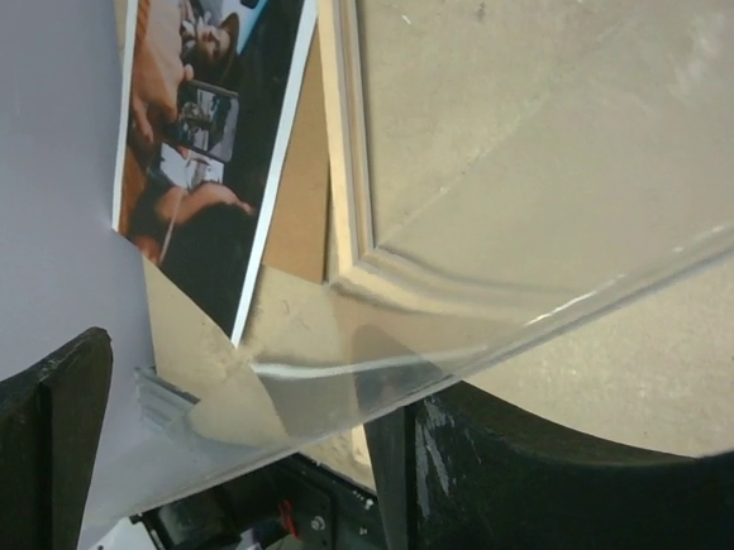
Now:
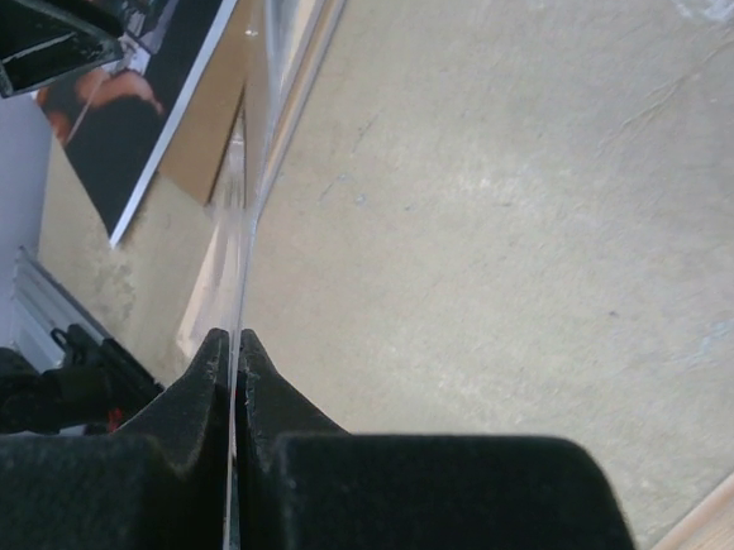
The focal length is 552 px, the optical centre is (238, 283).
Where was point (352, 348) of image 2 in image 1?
[525, 380]
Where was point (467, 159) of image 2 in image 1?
[590, 172]
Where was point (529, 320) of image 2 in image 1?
[720, 305]
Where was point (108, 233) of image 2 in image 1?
[226, 333]
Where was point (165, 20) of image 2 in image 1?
[230, 130]
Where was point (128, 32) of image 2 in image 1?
[195, 149]
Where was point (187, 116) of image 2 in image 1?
[279, 208]
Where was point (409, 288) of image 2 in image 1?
[569, 307]
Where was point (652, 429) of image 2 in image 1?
out of view
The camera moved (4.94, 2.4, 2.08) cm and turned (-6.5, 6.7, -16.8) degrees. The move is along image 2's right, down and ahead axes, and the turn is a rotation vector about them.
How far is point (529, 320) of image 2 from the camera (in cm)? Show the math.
Match in image 1: (720, 305)
Lens distortion: too large to triangulate
Depth ≈ 27.4 cm
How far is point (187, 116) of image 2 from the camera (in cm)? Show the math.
Match in image 1: (279, 208)
Lens distortion: small
Corrected for the turn = (279, 208) rotated by (6.5, -6.7, 16.8) degrees = (245, 150)
Parallax in x = 245 − 187 = 58 px
Pixels from centre = 245 − 238 = 7 px
Depth = (focal length × move right − pixels from centre × move ahead) / parallax = (552 × 4.94 − 7 × 2.08) / 58 = (2726.88 − 14.56) / 58 = 2712.32 / 58 = 46.8 cm
